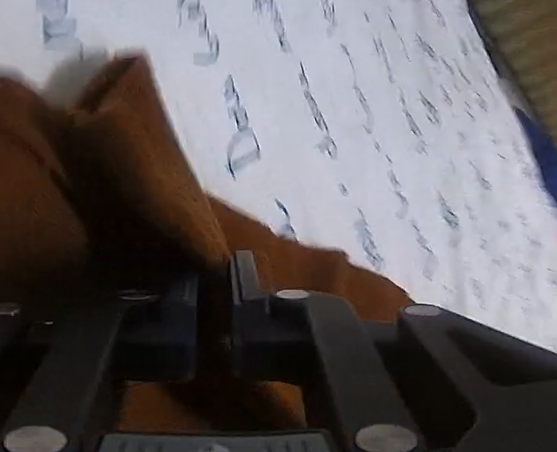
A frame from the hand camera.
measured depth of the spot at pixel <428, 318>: 9.8cm
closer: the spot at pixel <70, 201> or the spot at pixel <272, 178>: The spot at pixel <70, 201>
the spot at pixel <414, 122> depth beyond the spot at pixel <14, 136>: 29.7cm
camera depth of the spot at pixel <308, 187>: 26.7cm
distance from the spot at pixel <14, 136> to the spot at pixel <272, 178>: 13.4cm
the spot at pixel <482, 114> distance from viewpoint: 62.6cm
